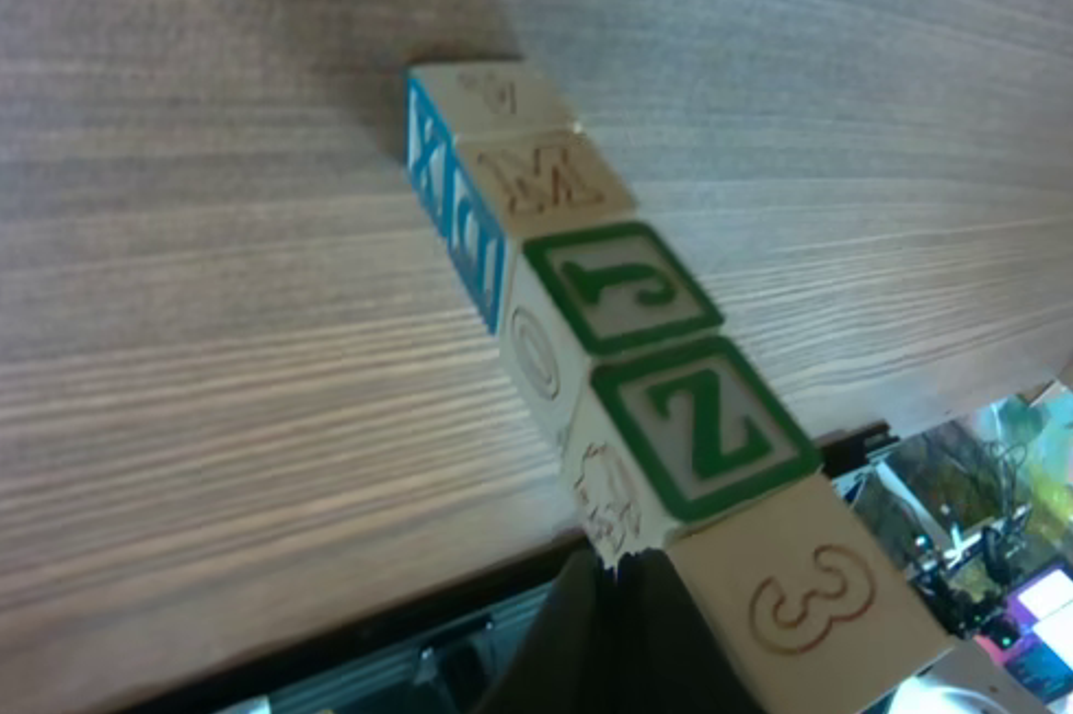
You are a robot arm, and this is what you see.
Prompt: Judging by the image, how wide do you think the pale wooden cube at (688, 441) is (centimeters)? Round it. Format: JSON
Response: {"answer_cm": 4}

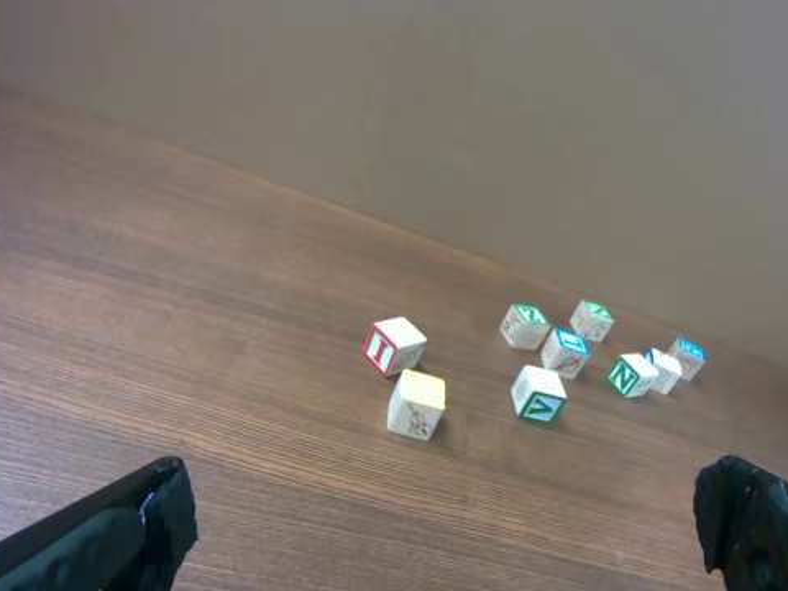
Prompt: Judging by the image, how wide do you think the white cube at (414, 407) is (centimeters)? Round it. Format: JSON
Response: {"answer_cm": 3}

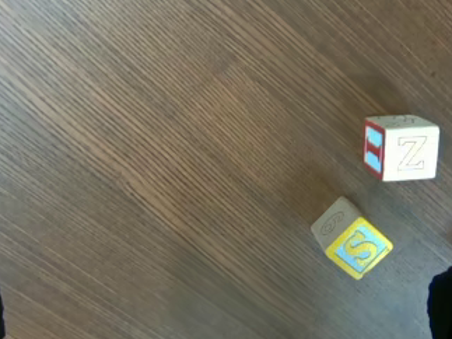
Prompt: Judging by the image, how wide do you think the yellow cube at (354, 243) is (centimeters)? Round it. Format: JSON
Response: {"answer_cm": 4}

